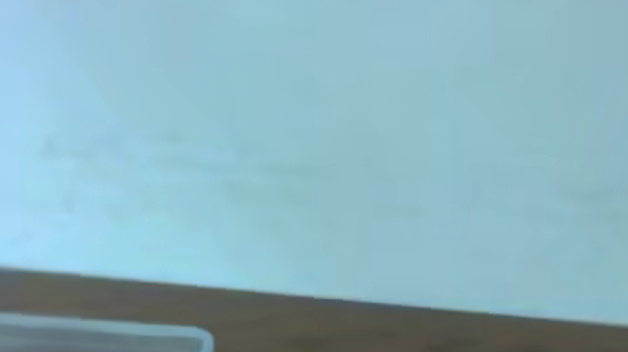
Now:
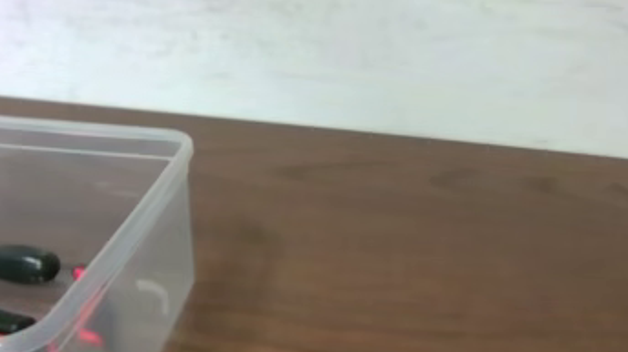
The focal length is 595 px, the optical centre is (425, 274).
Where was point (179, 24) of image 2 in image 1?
[204, 211]
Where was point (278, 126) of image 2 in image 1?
[288, 298]
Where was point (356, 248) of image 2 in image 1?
out of view
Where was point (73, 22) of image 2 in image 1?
[110, 209]
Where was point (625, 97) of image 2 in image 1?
[608, 270]
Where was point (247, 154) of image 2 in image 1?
[259, 326]
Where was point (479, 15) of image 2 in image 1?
[472, 203]
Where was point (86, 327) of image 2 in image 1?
out of view
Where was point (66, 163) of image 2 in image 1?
out of view
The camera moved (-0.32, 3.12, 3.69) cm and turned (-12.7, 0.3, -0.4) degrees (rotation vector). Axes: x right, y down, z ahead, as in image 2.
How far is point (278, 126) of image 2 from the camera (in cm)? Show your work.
Match in image 1: (288, 298)
Lens distortion: small
Corrected for the turn = (288, 298) rotated by (12.7, -0.3, 0.4) degrees = (283, 164)
Shift in y = 164 - 126 = 38 px
Pixels from centre = 164 - 274 = -110 px
Depth = (focal length * move down - pixels from centre * move ahead) / shift = (595 * 3.12 - (-110) * 3.69) / 38 = (1856.4 - (-405.9)) / 38 = 2262.3 / 38 = 59.5 cm
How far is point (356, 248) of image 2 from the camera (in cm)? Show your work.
Match in image 1: out of view, so can't triangulate
Depth by eye ≈ 43.1 cm
